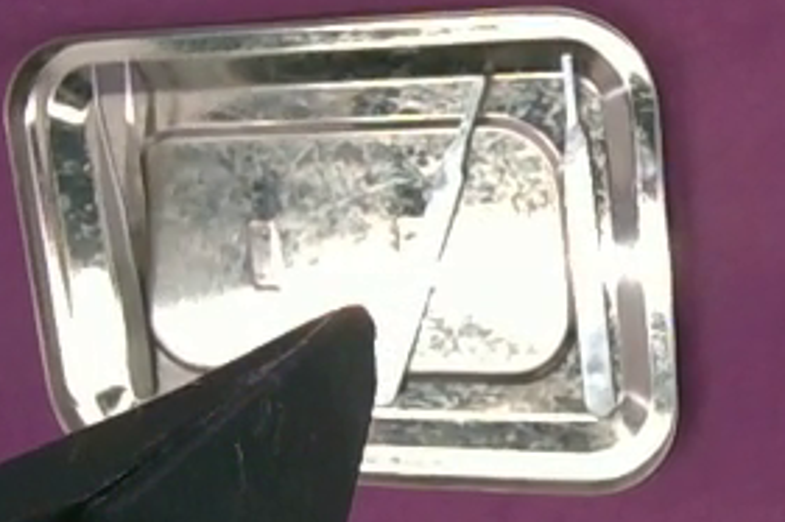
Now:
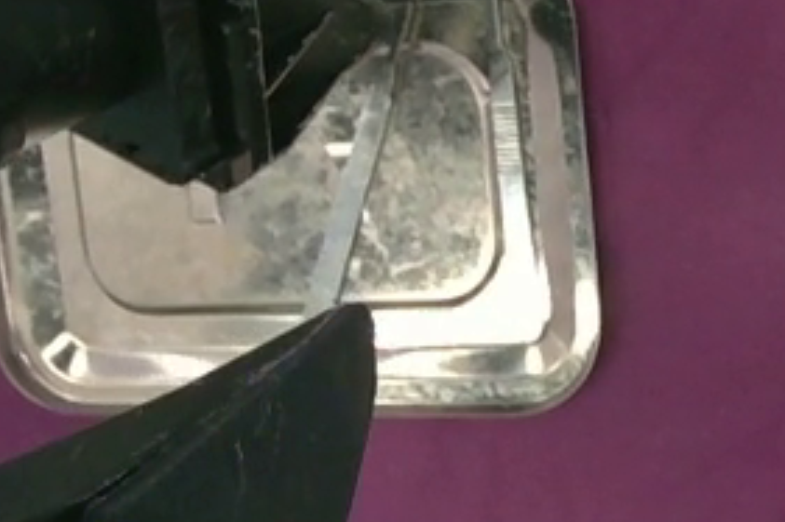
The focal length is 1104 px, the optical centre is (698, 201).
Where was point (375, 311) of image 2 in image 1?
[441, 378]
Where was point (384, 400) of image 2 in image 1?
[452, 467]
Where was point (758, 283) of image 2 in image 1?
out of view
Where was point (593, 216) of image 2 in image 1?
[671, 297]
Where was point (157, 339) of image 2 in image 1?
hidden
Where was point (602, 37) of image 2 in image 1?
[683, 119]
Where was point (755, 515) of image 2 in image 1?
out of view
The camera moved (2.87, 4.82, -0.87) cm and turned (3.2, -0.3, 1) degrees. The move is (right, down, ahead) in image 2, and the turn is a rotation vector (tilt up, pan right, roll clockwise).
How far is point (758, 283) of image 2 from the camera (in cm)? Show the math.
Same point in image 1: out of view, so can't triangulate
Depth ≈ 36.8 cm
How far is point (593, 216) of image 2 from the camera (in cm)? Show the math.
Same point in image 1: (671, 297)
Lens distortion: small
Corrected for the turn = (671, 297) rotated by (-3.2, 0.3, -1) degrees = (679, 360)
Shift in y = 360 − 216 = 144 px
Pixels from centre = 360 − 201 = 159 px
Depth = (focal length × move down − pixels from centre × move ahead) ÷ shift = (1104 × 4.82 − 159 × (-0.87)) ÷ 144 = (5321.28 − (-138.33)) ÷ 144 = 5459.61 ÷ 144 = 37.9 cm
